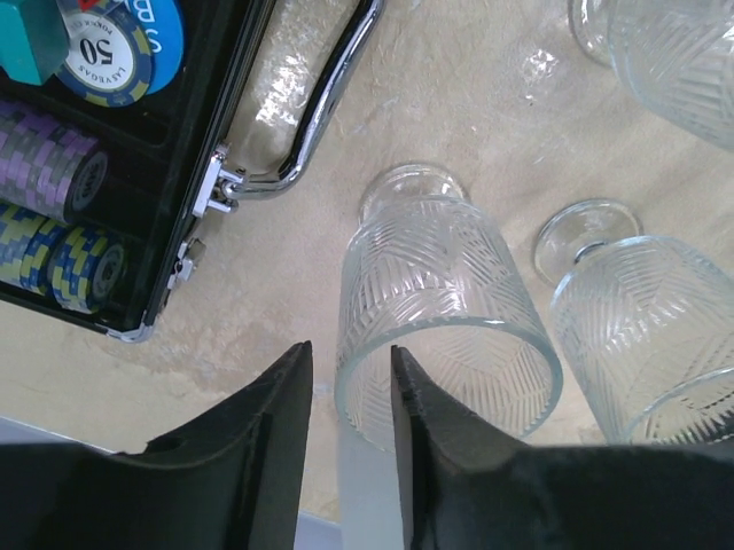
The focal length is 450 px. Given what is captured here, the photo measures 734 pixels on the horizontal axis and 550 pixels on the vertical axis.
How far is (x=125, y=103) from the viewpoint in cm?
17.5

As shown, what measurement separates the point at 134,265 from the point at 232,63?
10.4 cm

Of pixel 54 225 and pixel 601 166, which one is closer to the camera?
pixel 54 225

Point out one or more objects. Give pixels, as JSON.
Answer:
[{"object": "cut-pattern wine glass", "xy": [436, 298]}]

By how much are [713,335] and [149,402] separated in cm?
31.9

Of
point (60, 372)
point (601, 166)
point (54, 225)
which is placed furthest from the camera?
point (60, 372)

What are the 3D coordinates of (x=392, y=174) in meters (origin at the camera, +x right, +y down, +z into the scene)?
(0.009, -0.049, 0.211)

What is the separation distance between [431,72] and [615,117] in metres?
0.085

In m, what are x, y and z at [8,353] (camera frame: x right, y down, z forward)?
(-0.230, 0.047, 0.278)

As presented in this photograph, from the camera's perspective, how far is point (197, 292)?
25.1 cm

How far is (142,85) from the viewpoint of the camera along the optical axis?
0.170m

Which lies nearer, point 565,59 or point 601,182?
point 565,59

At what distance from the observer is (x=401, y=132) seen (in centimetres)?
19.9

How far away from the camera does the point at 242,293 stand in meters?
0.252

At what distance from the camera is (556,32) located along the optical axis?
0.577 feet

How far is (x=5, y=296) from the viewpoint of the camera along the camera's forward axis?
0.659ft

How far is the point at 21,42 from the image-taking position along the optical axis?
0.452 ft

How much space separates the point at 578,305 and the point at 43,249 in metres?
0.221
